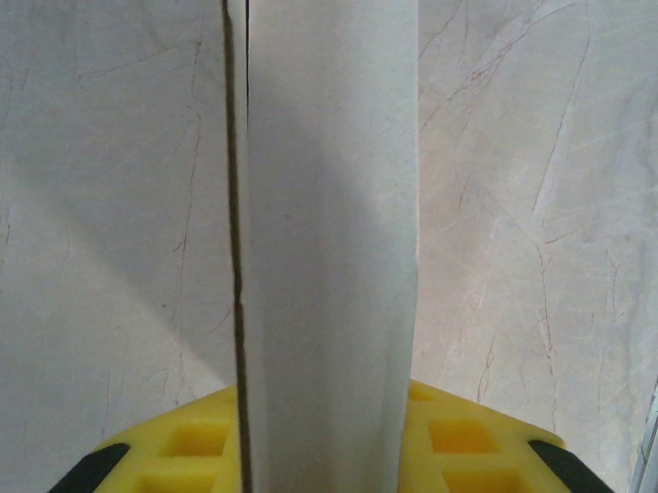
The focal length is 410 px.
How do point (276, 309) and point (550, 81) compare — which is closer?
point (276, 309)

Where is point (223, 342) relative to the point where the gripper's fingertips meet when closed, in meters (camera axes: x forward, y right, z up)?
(0.099, -0.048, -0.010)

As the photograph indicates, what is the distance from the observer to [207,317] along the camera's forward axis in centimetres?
19.1

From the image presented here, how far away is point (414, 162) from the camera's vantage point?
0.207 feet

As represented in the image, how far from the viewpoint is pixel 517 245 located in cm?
20.5

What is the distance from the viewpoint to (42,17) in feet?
0.62

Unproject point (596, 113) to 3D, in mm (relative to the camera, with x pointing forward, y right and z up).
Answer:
(211, 144, 71)

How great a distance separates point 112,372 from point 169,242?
6.6 centimetres

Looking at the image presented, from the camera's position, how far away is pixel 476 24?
0.21 metres

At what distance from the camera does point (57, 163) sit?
0.19m

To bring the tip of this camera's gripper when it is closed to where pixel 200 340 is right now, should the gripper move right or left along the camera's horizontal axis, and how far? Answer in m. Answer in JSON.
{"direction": "left", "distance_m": 0.059}

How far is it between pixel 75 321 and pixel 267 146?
172 millimetres

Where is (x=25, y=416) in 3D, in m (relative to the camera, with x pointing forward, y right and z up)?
(0.184, -0.137, -0.078)

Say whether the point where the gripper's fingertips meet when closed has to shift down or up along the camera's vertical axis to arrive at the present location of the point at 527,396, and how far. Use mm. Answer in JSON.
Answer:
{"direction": "down", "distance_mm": 41}

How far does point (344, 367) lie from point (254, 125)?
4.0cm

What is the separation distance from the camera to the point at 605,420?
0.21 meters

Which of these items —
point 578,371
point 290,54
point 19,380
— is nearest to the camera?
point 290,54

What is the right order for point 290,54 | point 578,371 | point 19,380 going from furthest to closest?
point 578,371 → point 19,380 → point 290,54

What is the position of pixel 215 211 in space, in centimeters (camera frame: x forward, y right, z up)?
(19.3, -5.1, 1.8)

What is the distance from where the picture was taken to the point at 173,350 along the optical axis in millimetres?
190

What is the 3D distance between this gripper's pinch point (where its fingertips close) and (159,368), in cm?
12.6

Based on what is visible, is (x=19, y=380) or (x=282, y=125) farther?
(x=19, y=380)

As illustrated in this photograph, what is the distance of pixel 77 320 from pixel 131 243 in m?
0.04

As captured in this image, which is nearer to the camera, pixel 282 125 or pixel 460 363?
pixel 282 125

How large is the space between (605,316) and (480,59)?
0.15 meters

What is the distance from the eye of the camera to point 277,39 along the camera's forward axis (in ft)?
0.20

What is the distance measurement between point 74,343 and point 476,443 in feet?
0.60
